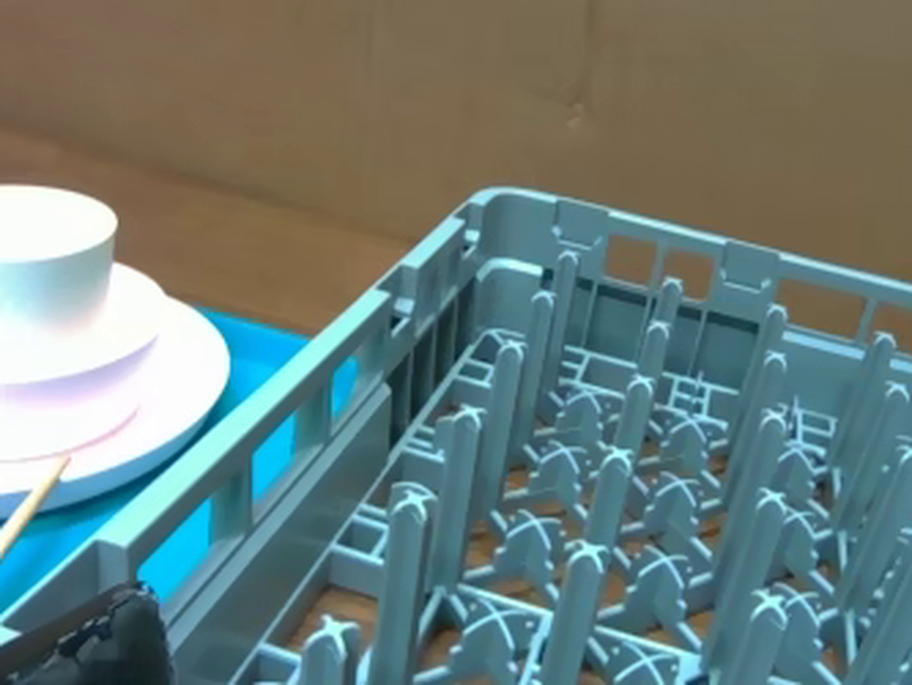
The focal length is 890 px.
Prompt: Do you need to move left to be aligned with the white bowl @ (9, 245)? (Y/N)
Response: Y

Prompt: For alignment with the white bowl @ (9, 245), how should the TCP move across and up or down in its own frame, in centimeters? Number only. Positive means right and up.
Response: -22.5, -4.8

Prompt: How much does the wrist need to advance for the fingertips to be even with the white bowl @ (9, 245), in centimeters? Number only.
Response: 24.6

